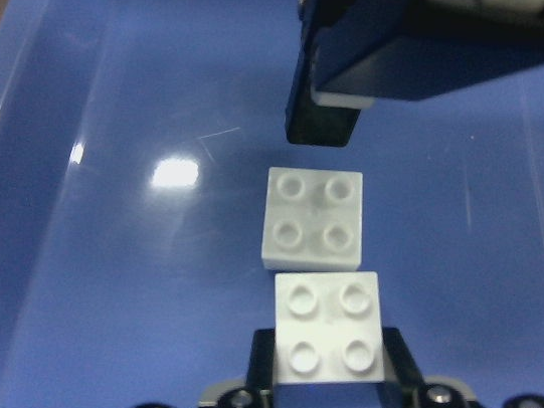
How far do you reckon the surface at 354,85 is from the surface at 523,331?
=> 0.118 metres.
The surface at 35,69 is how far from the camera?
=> 0.173 metres.
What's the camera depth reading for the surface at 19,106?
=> 0.167 metres.
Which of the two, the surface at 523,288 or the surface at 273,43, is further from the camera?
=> The surface at 273,43.
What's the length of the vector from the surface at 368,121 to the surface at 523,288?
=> 0.083 metres.
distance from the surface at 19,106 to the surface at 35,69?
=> 0.016 metres.
